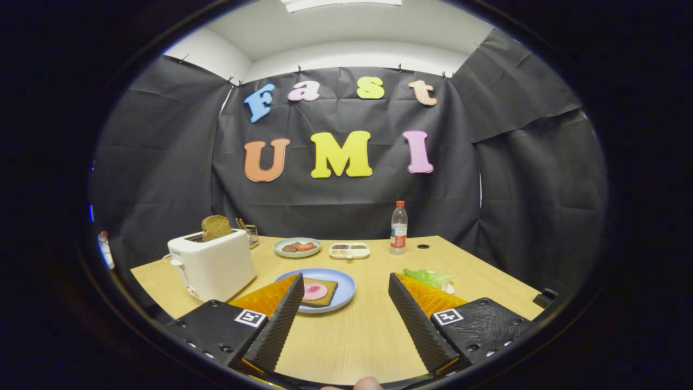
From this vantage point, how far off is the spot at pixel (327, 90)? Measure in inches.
38.1in.

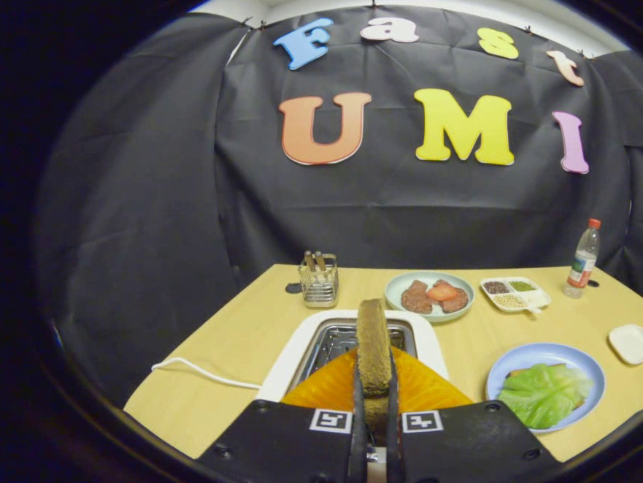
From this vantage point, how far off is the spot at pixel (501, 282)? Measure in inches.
17.8in.

